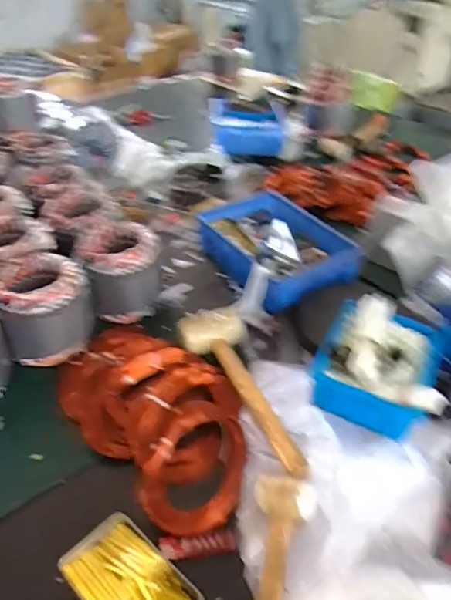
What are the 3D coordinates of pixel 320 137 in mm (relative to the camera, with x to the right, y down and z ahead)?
(282, -484, 1431)

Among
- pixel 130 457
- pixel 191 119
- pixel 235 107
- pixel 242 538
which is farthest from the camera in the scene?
pixel 191 119

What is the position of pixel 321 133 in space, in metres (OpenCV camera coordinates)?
(0.287, -0.496, 1.434)

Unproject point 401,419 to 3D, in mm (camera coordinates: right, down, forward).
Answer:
(219, 149, 599)

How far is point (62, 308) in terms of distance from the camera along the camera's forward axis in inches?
28.21

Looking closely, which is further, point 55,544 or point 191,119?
point 191,119

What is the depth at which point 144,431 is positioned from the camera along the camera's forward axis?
65.7 cm

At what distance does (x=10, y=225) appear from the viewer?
0.84 meters

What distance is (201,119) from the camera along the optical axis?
1.65 metres

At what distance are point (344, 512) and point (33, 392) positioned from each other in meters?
0.49

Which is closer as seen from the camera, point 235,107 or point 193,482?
point 193,482

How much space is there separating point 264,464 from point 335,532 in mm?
112

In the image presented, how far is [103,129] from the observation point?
1.29 metres

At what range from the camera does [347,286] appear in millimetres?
912

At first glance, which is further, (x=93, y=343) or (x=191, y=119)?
(x=191, y=119)

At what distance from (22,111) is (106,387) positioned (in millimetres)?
971

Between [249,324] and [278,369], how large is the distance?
14.1 cm

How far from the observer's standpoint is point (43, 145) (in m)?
1.14

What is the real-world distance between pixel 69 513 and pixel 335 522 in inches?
12.51

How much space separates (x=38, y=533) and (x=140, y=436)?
16.3 cm

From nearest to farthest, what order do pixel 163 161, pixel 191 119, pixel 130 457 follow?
pixel 130 457, pixel 163 161, pixel 191 119

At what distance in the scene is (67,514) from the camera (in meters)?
0.58

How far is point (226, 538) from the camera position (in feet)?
1.82
